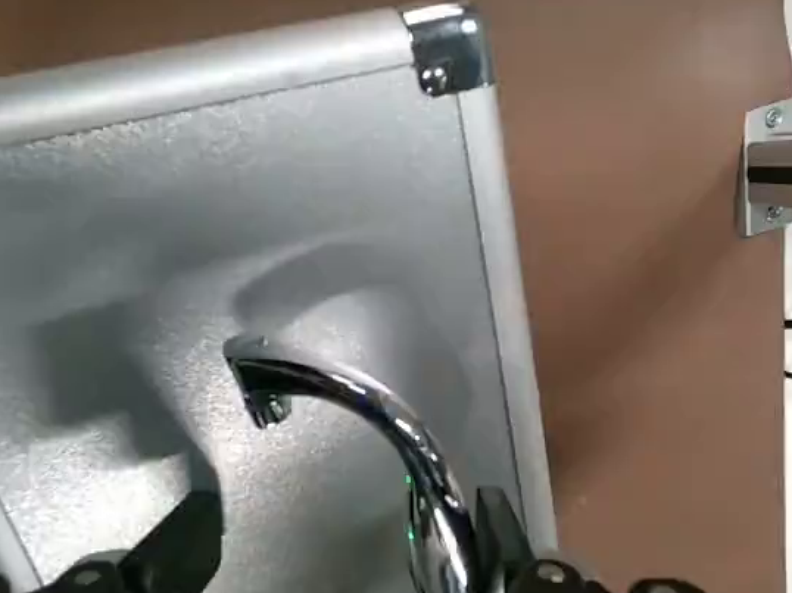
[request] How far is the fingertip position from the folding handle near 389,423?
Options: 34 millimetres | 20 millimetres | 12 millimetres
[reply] 34 millimetres
